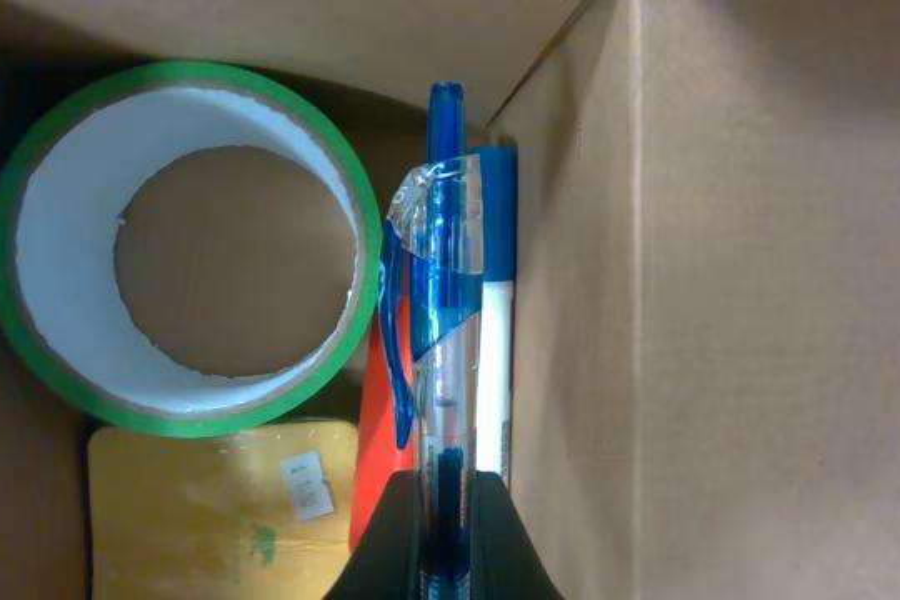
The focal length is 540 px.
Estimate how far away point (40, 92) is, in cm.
13.9
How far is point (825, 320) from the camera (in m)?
0.100
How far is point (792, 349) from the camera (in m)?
0.099
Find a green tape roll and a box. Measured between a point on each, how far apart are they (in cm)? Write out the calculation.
Green tape roll: at (170, 109), depth: about 13.7 cm
Box: at (747, 134), depth: about 9.6 cm
Gap across the image: about 12.6 cm
Depth gap = 13.7 - 9.6 = 4.1 cm
Total distance = sqrt(gap across the image^2 + depth gap^2) = sqrt(12.6^2 + 4.1^2) = 13.3 cm
